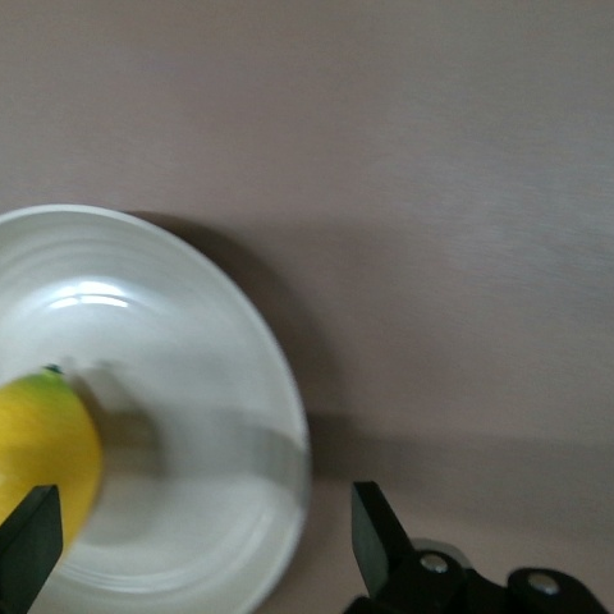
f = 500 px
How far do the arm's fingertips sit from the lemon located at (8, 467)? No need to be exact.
8cm
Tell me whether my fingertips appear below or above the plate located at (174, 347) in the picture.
below
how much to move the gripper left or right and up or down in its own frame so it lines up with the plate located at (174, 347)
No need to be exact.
left: 2cm, then up: 4cm
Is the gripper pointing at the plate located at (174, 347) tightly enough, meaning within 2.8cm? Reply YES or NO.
NO
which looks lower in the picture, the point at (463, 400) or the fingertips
the fingertips
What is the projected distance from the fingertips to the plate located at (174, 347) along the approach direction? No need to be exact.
5cm
